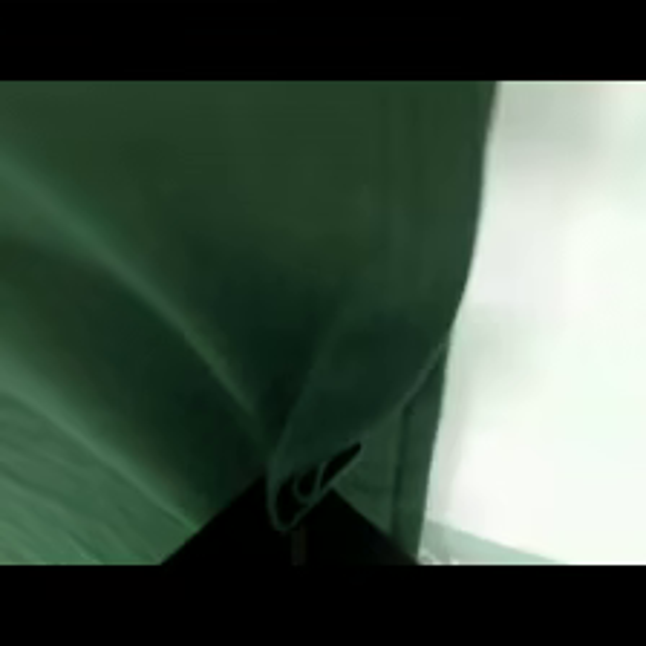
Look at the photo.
How much distance separates the camera from the spot at pixel 627,286? -> 0.163 m
ok so the spot at pixel 506,174 and the spot at pixel 607,520, which one is further away from the camera in this shot -> the spot at pixel 607,520
Camera distance of the spot at pixel 601,364? -> 0.178 m
